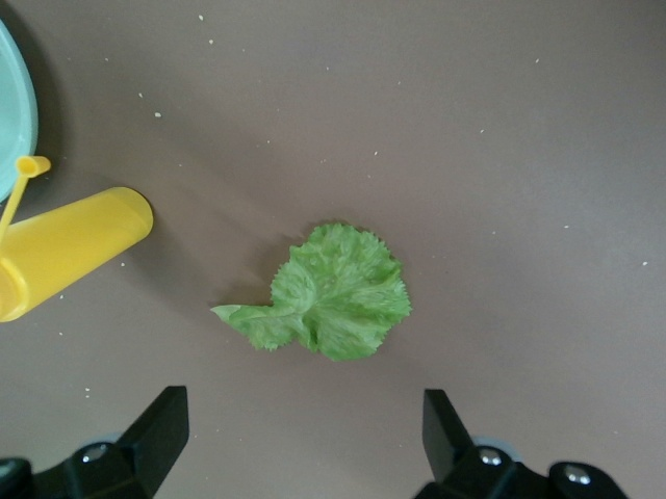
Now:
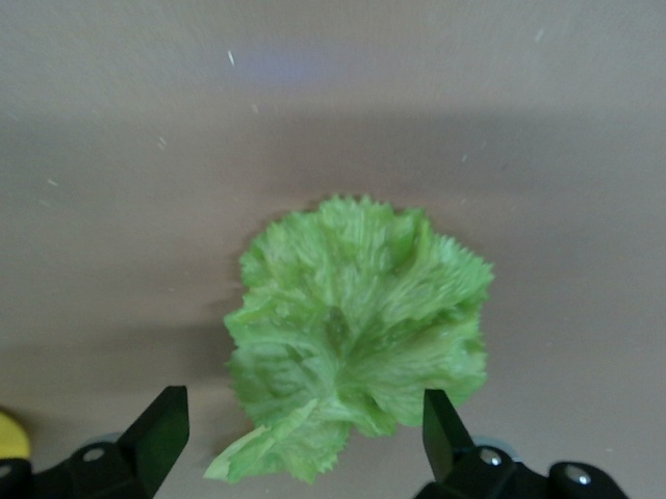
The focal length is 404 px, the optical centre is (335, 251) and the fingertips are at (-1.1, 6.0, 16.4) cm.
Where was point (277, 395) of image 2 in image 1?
[289, 294]
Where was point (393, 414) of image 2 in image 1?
[321, 342]
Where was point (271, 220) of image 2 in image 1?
[339, 222]
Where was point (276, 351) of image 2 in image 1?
[300, 276]
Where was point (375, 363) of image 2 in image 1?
[331, 313]
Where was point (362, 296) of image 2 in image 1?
[350, 280]
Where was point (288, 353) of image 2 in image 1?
[303, 280]
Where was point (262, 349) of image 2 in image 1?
[296, 270]
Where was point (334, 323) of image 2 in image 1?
[328, 283]
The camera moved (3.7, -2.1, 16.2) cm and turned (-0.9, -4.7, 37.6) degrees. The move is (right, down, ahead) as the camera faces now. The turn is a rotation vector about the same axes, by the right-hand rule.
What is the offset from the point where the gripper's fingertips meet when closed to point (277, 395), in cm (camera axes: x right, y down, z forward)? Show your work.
Same point in image 1: (289, 294)
Lens distortion: small
With the camera's turn undone = (289, 294) rotated by (0.9, 4.7, -37.6) degrees = (354, 296)
Shift in y = 296 - 395 = -99 px
Pixels from centre = 296 - 251 = 45 px
Depth = (focal length * move down - pixels from centre * move ahead) / shift = (404 * (-2.1) - 45 * 16.2) / (-99) = (-848.4 - 729) / (-99) = -1577.4 / (-99) = 15.9 cm
Right of the camera = (x - centre x) * depth / focal length = (277 - 335) * 15.9 / 404 = -2.3 cm
Down from the camera = (y - centre y) * depth / focal length = (395 - 251) * 15.9 / 404 = 5.7 cm
From the fingertips = (right, down, depth) - fingertips = (-2.3, 5.7, 15.9) - (-1.1, 6.0, 16.4) = (-1.2, -0.3, -0.5) cm
If I closed now, would that point be between the fingertips? yes
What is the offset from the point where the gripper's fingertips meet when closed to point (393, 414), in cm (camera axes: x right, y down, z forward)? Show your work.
Same point in image 1: (321, 342)
Lens distortion: small
With the camera's turn undone = (321, 342) rotated by (0.9, 4.7, -37.6) degrees = (408, 315)
Shift in y = 315 - 414 = -99 px
Pixels from centre = 315 - 251 = 64 px
Depth = (focal length * move down - pixels from centre * move ahead) / shift = (404 * (-2.1) - 64 * 16.2) / (-99) = (-848.4 - 1036.8) / (-99) = -1885.2 / (-99) = 19.0 cm
Right of the camera = (x - centre x) * depth / focal length = (393 - 335) * 19.0 / 404 = 2.7 cm
Down from the camera = (y - centre y) * depth / focal length = (414 - 251) * 19.0 / 404 = 7.7 cm
From the fingertips = (right, down, depth) - fingertips = (2.7, 7.7, 19.0) - (-1.1, 6.0, 16.4) = (3.8, 1.7, 2.6) cm
If I closed now, would that point be between the fingertips? no
